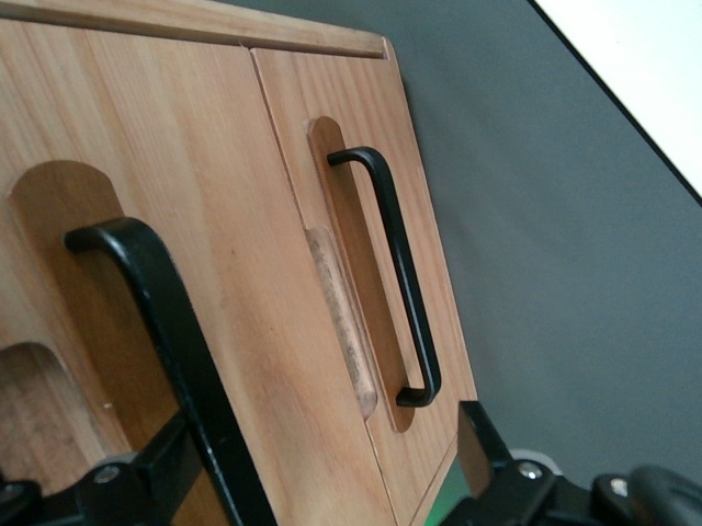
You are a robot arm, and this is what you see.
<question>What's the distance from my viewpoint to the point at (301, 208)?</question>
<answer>222 mm</answer>
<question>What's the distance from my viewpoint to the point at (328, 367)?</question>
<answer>225 mm</answer>
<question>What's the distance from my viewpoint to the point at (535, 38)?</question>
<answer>283 mm</answer>
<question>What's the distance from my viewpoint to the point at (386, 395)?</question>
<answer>271 mm</answer>
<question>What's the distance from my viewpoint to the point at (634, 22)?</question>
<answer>251 mm</answer>
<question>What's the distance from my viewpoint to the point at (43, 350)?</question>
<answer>122 mm</answer>
